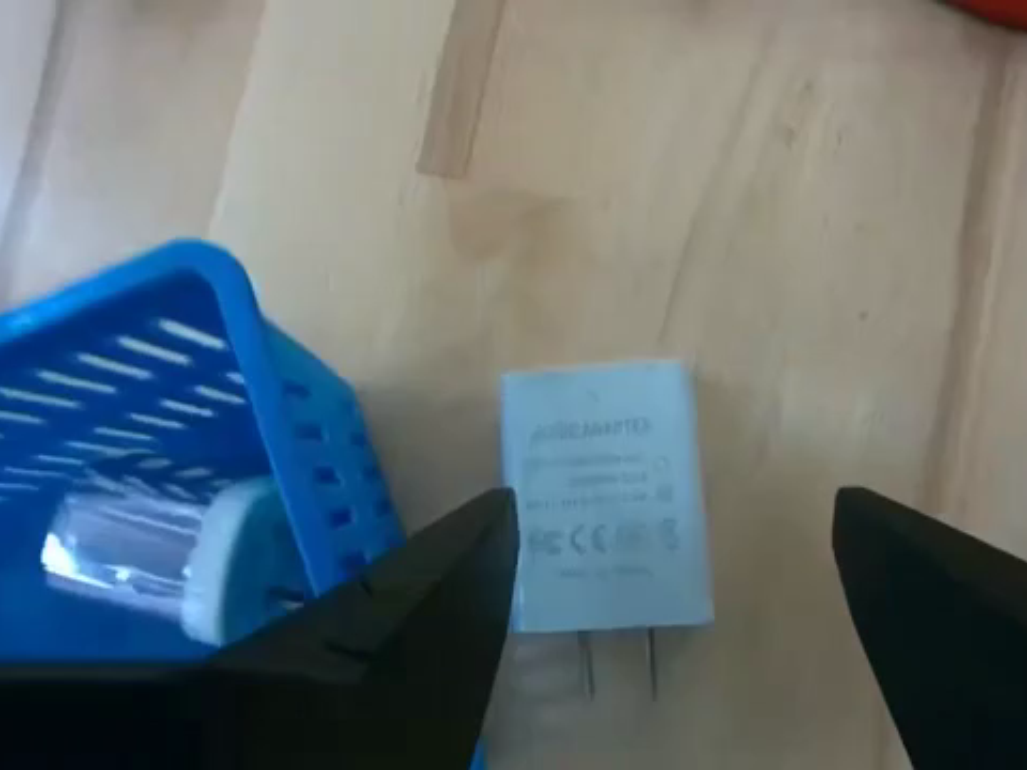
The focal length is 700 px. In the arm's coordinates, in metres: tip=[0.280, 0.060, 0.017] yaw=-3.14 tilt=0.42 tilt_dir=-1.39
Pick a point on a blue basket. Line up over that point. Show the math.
Blue basket: at (142, 482)
Where the gripper would land: (681, 501)
Gap right in the image ≈ -0.102 m
Gap up in the image ≈ 0.003 m
Image right, in the arm's axes = (cos(yaw), sin(yaw)) = (cos(-3.14), sin(-3.14)) = (-1.000, -0.002)
Image up, in the arm's axes = (-sin(yaw), cos(yaw)) = (0.002, -1.000)
Move = gap right × image right + gap up × image up = -0.102 × (-1.000, -0.002) + 0.003 × (0.002, -1.000) = (0.102, -0.003) m
Goal = tip + move = (0.280, 0.060) + (0.102, -0.003) = (0.382, 0.057) m
Length of the move = √(0.102² + (-0.003)²) = 0.102 m
Lined up to begin with (within 0.02 m)? 0.102 ≥ 0.02, so no
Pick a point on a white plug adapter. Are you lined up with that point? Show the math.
White plug adapter: at (600, 522)
Where the gripper would land: (681, 501)
Gap right in the image ≈ -0.015 m
Gap up in the image ≈ -0.004 m
Image right, in the arm's axes = (cos(yaw), sin(yaw)) = (cos(-3.14), sin(-3.14)) = (-1.000, -0.002)
Image up, in the arm's axes = (-sin(yaw), cos(yaw)) = (0.002, -1.000)
Move = gap right × image right + gap up × image up = -0.015 × (-1.000, -0.002) + (-0.004) × (0.002, -1.000) = (0.015, 0.004) m
Goal = tip + move = (0.280, 0.060) + (0.015, 0.004) = (0.295, 0.064) m
Length of the move = √(0.015² + 0.004²) = 0.016 m
Lined up (within 0.02 m)? 0.016 < 0.02, so yes
